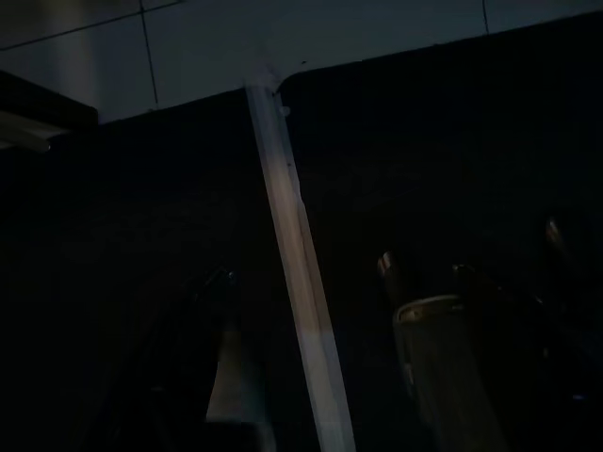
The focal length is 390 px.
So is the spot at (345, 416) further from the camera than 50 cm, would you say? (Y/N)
Y.
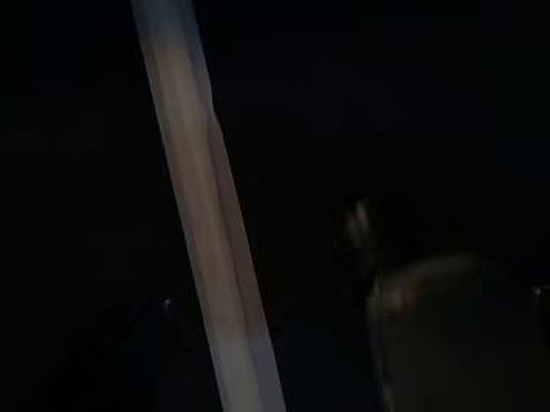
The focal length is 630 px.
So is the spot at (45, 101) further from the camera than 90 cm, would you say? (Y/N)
N.
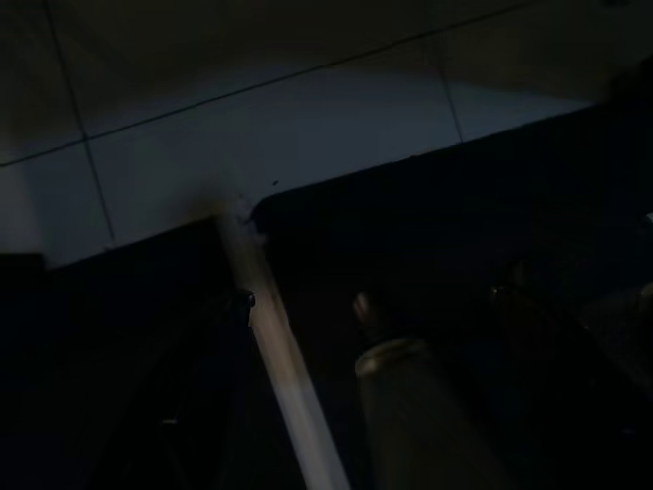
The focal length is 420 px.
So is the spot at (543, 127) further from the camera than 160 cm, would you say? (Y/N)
N.
